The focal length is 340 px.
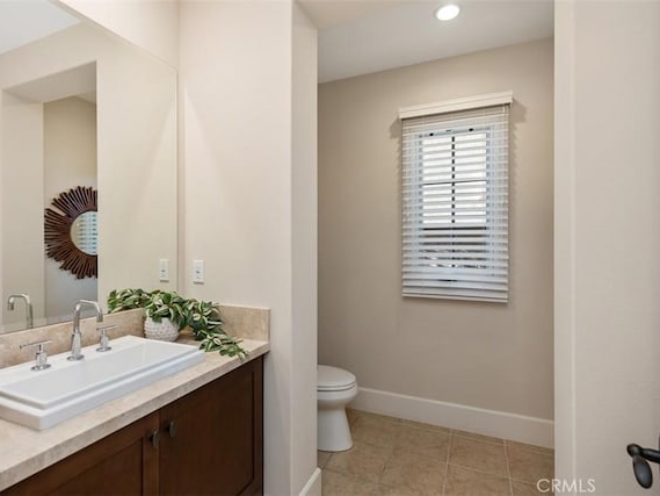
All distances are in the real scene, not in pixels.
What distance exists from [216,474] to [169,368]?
0.47 m

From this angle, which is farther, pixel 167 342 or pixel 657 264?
pixel 167 342

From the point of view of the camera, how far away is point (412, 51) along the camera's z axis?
91.4 inches

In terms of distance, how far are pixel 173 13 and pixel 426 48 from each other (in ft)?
5.11

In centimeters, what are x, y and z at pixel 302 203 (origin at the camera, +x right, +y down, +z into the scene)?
(-13, -21, 163)

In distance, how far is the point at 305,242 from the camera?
167cm

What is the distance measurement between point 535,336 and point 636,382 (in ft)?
4.45

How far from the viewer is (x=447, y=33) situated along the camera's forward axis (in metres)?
2.12

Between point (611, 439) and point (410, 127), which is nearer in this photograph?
point (611, 439)

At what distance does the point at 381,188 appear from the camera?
259cm

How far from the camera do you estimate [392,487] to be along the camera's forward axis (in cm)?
183

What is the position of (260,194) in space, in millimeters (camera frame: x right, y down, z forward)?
(-328, -253, 1606)

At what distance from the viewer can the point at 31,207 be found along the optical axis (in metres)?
1.31

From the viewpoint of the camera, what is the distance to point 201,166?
5.76ft

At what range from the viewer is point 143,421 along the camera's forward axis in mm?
1024

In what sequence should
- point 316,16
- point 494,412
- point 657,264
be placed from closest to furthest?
point 657,264 < point 316,16 < point 494,412

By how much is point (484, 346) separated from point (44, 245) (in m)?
2.49

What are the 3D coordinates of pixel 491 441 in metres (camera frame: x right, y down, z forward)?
(1.08, 1.29, 2.24)

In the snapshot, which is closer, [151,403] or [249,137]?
[151,403]

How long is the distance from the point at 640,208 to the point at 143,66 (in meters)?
2.07

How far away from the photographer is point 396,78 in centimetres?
254

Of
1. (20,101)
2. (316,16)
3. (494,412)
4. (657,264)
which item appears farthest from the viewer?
(494,412)

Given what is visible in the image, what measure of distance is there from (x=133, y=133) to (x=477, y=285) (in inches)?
87.4
